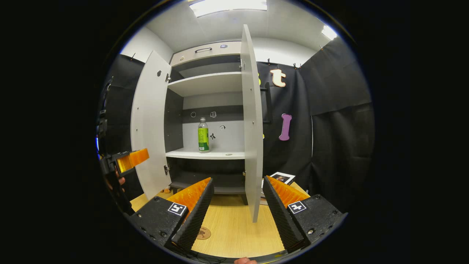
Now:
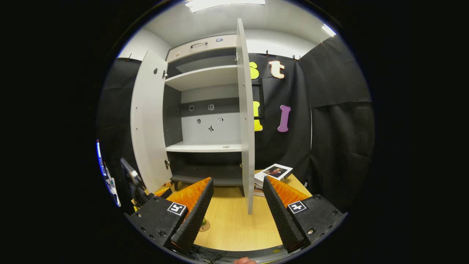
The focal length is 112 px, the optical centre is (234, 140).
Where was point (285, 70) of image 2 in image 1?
[286, 78]
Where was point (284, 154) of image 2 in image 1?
[285, 163]
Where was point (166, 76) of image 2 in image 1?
[169, 80]
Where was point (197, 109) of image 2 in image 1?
[199, 116]
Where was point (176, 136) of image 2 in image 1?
[176, 142]
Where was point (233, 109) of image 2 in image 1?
[236, 116]
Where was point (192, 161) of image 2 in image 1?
[191, 169]
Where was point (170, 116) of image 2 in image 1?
[171, 122]
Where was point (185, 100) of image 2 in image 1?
[187, 106]
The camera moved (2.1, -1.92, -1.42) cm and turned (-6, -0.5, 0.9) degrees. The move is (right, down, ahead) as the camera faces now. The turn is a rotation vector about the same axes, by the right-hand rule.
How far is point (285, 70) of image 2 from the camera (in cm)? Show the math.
In image 1: (286, 78)
Lens distortion: too large to triangulate
Estimated depth ≈ 89.4 cm
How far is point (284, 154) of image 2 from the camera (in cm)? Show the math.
In image 1: (285, 163)
Lens distortion: too large to triangulate
Estimated depth ≈ 108.4 cm
